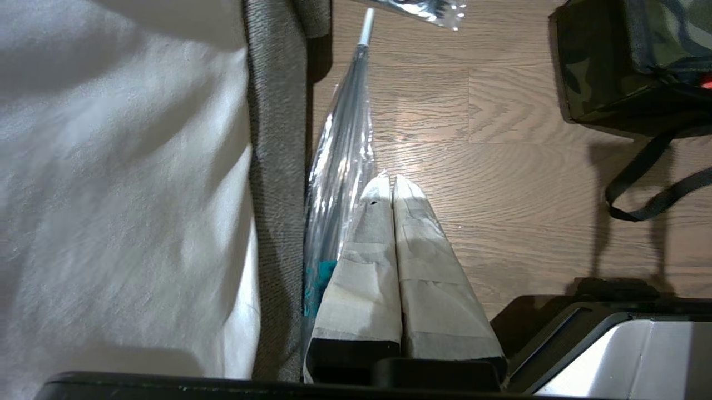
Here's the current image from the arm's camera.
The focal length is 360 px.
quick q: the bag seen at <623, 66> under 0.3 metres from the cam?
no
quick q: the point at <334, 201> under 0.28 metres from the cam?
no
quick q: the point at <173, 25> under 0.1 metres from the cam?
no
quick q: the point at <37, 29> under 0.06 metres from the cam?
no
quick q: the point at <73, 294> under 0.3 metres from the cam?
yes
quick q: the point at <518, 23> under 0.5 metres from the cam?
no
